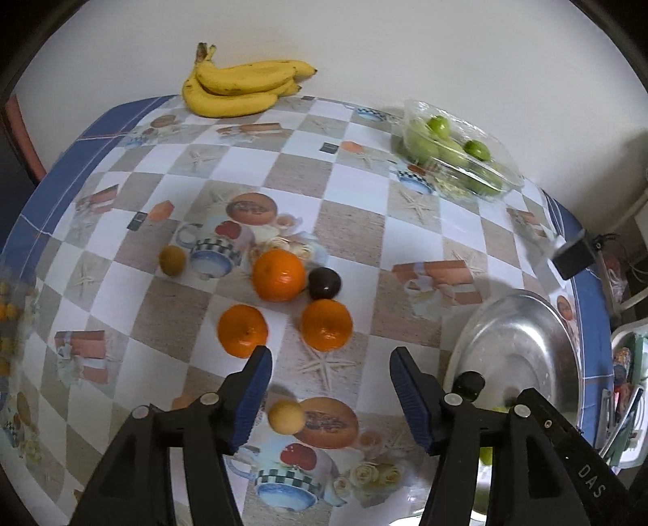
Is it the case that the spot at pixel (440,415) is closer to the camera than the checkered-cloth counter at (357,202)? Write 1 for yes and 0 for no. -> 1
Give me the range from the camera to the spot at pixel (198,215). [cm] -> about 21.8 cm
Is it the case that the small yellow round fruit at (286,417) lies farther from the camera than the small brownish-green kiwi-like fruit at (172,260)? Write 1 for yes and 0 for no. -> 0
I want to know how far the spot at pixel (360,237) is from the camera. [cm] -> about 23.0 cm
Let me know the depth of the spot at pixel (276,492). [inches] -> about 5.3 in
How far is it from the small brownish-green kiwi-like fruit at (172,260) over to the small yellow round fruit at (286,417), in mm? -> about 151 mm
